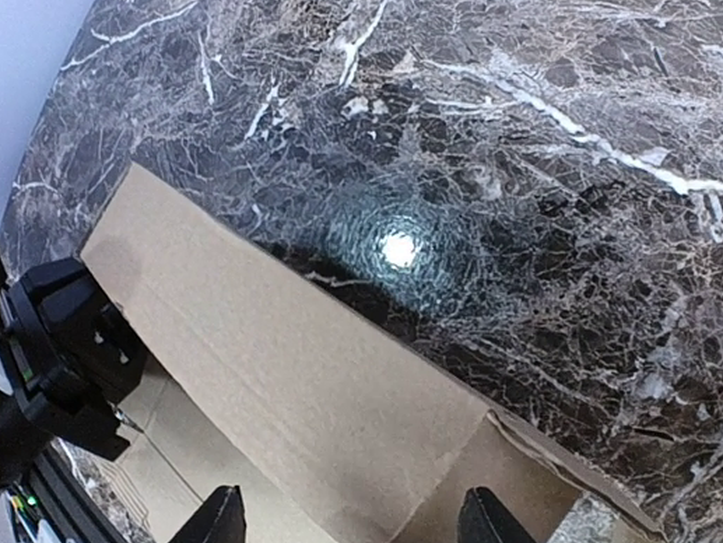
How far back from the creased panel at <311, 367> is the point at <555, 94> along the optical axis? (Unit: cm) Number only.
7.9
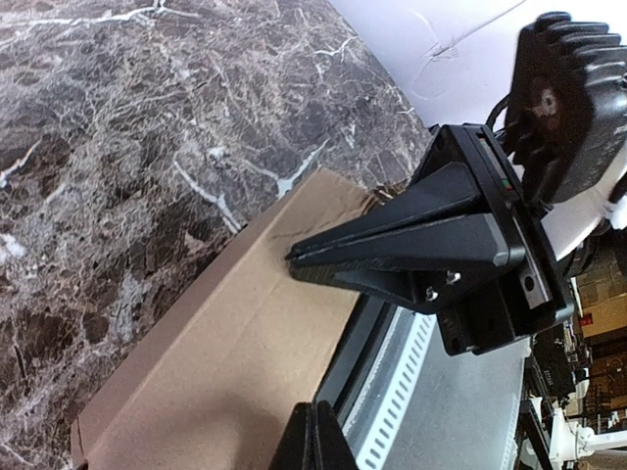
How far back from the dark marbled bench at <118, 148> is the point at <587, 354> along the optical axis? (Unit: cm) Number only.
253.1
